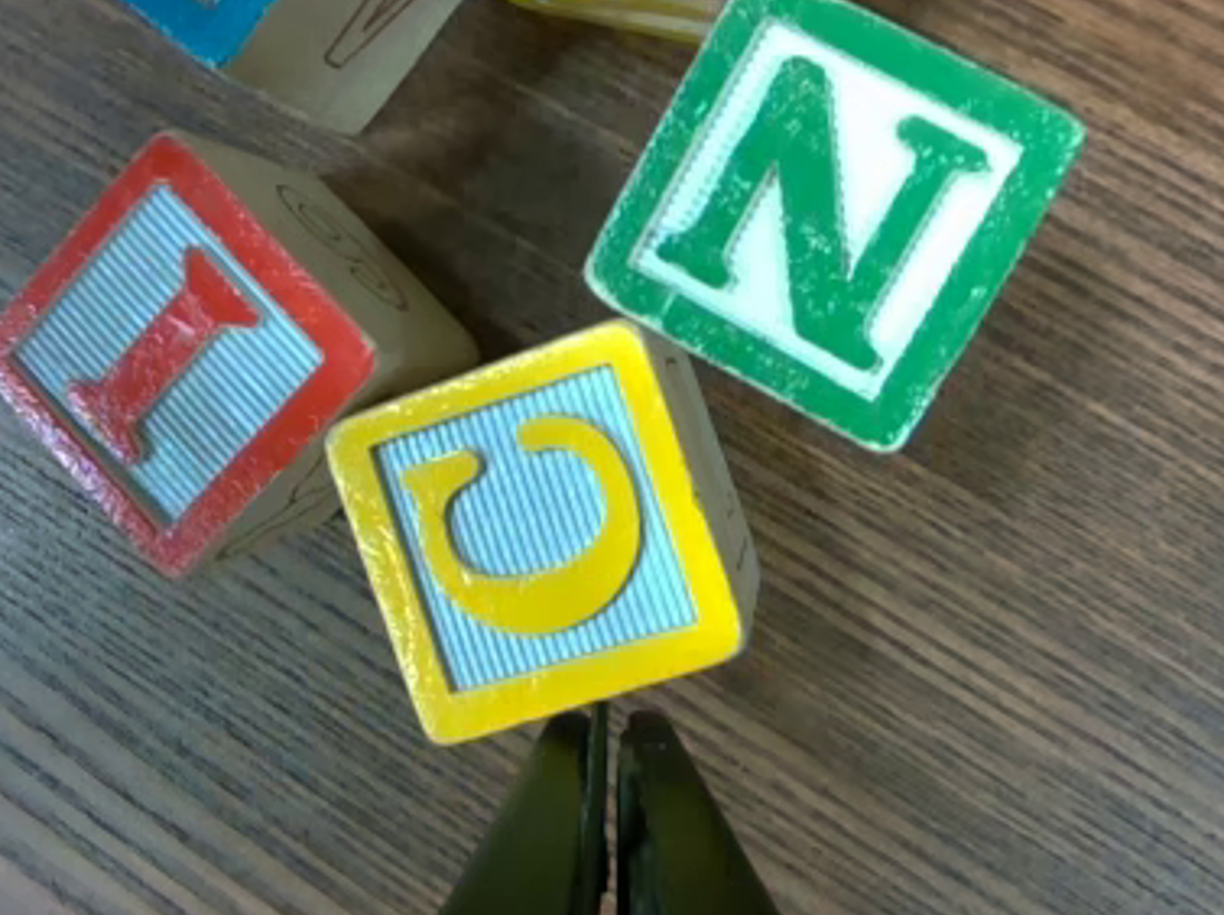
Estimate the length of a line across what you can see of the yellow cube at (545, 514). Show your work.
Real size ≈ 2.9 cm
Opposite edges: (493, 365), (609, 696)
Size in the image = √((609 - 493)² + (696 - 365)²) = 351 px
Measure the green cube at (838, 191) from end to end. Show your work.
Real size ≈ 2.9 cm
Opposite edges: (740, 374), (921, 40)
Size in the image = √((921 - 740)² + (374 - 40)²) = 380 px
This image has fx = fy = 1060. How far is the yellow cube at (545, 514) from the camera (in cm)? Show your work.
Depth = focal length · real size / size in the image = 1060 · 2.9 / 351 = 8.8 cm
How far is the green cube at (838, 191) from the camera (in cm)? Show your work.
Depth = focal length · real size / size in the image = 1060 · 2.9 / 380 = 8.1 cm
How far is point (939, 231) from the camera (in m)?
0.081
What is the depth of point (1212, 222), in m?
0.106
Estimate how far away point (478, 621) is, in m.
0.088
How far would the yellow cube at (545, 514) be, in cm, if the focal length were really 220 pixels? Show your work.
Depth = focal length · real size / size in the image = 220 · 2.9 / 351 = 1.8 cm
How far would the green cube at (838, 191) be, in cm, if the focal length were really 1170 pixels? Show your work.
Depth = focal length · real size / size in the image = 1170 · 2.9 / 380 = 8.9 cm
